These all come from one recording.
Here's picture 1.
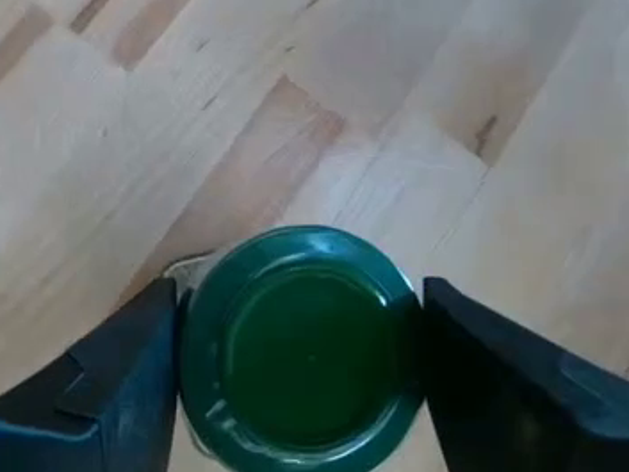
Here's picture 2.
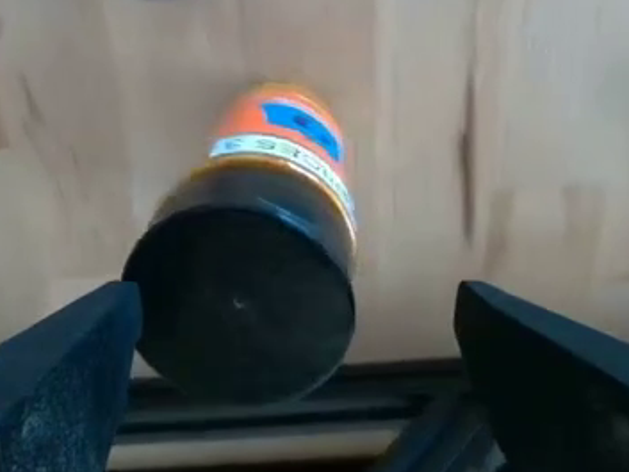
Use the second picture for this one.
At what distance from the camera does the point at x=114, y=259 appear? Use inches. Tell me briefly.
The point at x=114, y=259 is at a depth of 8.6 in.
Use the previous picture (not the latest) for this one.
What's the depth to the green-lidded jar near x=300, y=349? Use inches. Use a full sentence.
Seen from the camera, the green-lidded jar near x=300, y=349 lies at a depth of 3.7 in.
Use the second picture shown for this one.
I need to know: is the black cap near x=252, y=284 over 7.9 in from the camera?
no
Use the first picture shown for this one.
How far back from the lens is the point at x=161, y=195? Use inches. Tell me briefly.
The camera depth at the point at x=161, y=195 is 7.8 in.
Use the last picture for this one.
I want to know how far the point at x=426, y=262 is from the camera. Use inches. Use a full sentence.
The image puts the point at x=426, y=262 at a depth of 9.4 in.
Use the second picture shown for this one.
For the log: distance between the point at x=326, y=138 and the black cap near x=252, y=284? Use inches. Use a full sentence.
From the point at x=326, y=138 to the black cap near x=252, y=284 it is 2.7 in.
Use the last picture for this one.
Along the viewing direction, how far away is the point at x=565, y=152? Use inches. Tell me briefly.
The point at x=565, y=152 sits 8.8 in from the camera.
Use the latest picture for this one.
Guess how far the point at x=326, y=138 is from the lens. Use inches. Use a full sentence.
The distance from the camera to the point at x=326, y=138 is 6.5 in.
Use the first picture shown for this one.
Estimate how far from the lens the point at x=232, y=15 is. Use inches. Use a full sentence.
The camera's distance to the point at x=232, y=15 comes out to 8.3 in.
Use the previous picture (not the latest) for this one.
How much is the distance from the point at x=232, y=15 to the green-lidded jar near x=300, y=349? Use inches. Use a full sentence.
The distance of the point at x=232, y=15 from the green-lidded jar near x=300, y=349 is about 6.1 in.
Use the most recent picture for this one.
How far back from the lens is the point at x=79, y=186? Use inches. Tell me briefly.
The point at x=79, y=186 is at a depth of 8.0 in.
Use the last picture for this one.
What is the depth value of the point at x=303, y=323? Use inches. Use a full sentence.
The range from the camera to the point at x=303, y=323 is 4.4 in.
